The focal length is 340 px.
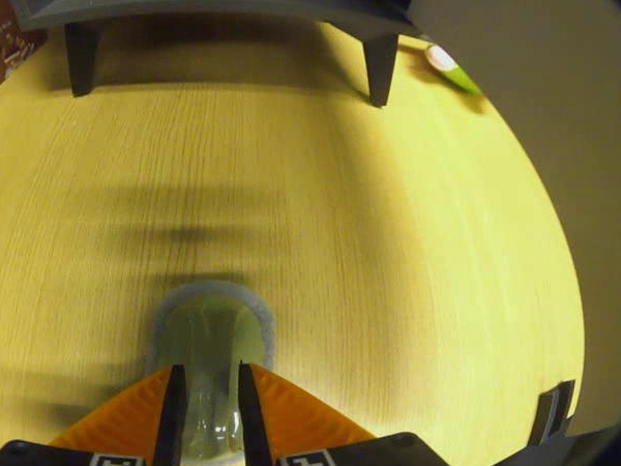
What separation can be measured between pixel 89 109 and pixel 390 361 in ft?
1.114

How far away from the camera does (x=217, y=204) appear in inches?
9.03

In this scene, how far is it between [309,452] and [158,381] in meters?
0.077

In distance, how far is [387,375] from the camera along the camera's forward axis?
0.703 ft

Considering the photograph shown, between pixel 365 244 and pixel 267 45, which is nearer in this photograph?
pixel 365 244

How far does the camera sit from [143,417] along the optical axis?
89 mm

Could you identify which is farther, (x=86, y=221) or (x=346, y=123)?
(x=346, y=123)

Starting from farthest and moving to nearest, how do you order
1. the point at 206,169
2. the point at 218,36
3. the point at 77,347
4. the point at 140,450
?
the point at 218,36 > the point at 206,169 > the point at 77,347 > the point at 140,450

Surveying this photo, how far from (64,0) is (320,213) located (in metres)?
0.293

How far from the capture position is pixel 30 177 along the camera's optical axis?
19.4cm

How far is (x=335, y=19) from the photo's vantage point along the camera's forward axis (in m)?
0.210

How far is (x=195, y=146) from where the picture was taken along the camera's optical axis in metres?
0.245

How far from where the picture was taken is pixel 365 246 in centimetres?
25.0

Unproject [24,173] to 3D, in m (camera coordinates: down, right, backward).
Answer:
(-0.056, -0.221, -0.193)

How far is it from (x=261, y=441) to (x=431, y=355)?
0.181m

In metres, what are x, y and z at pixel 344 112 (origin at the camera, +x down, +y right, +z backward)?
(-0.130, 0.038, -0.307)

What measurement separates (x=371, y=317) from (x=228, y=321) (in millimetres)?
102

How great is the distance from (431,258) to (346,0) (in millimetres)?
249

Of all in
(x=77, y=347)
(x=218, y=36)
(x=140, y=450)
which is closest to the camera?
(x=140, y=450)

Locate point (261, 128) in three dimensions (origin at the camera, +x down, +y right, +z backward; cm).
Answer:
(-10.0, -3.7, -27.0)

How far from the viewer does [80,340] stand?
16.4 cm

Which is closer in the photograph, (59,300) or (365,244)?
(59,300)

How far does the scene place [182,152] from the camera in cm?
23.9
